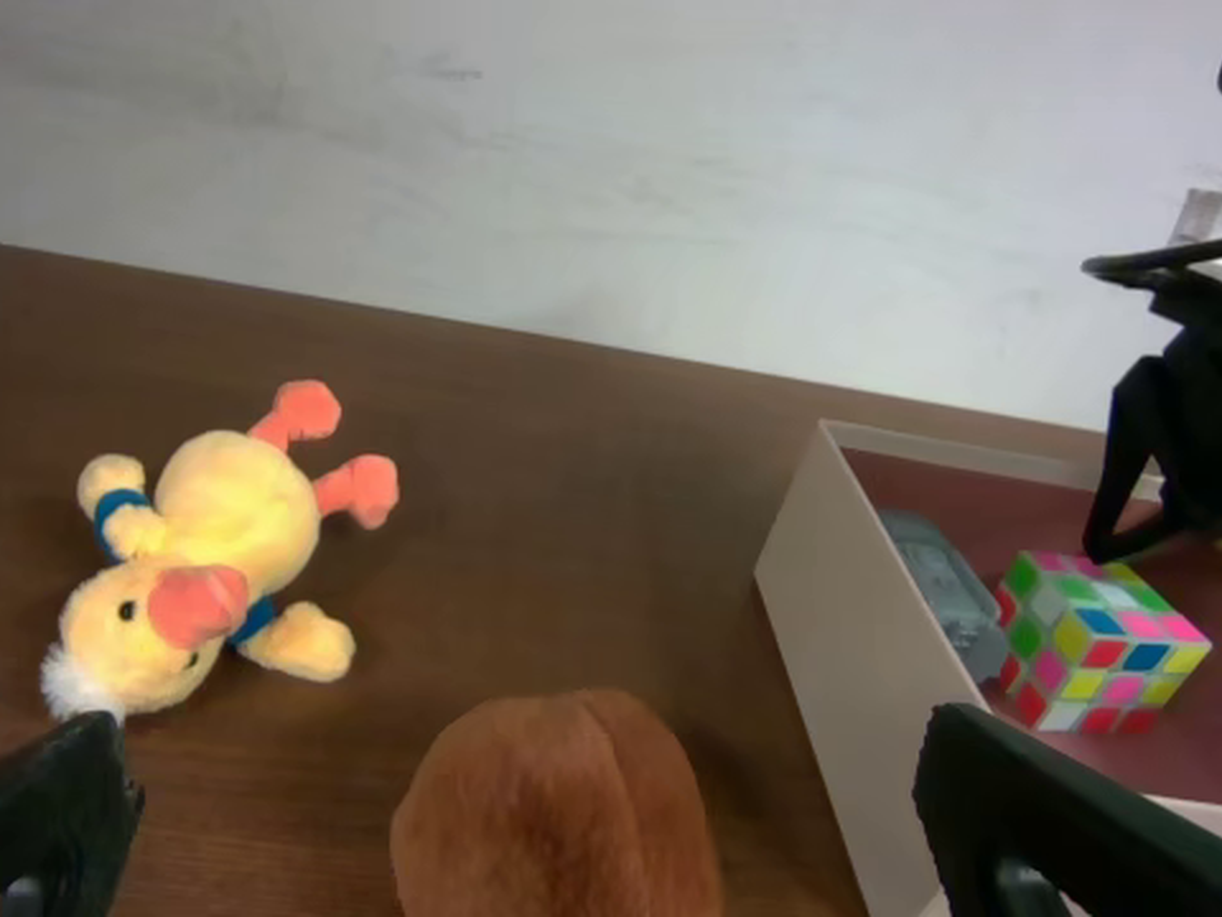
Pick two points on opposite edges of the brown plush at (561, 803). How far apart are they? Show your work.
Actual size ≈ 7.8 cm
Edge pixels: (403, 803), (701, 803)
Apparent size = 701 - 403 = 298 px
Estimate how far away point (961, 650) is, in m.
0.30
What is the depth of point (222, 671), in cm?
30.4
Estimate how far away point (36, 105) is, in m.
0.54
